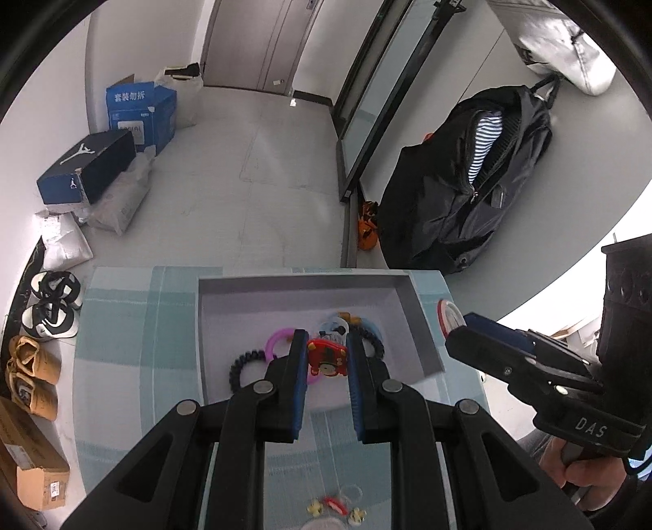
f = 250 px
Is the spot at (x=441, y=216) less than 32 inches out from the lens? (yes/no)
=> Yes.
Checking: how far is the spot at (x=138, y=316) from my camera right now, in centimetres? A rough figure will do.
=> Roughly 18 centimetres.
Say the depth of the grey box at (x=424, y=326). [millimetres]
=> Roughly 203 millimetres.
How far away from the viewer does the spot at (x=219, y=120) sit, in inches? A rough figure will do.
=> Roughly 47 inches.
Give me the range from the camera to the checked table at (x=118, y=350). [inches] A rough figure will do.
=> Roughly 6 inches.
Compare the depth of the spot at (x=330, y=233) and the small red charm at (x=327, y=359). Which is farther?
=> The spot at (x=330, y=233).
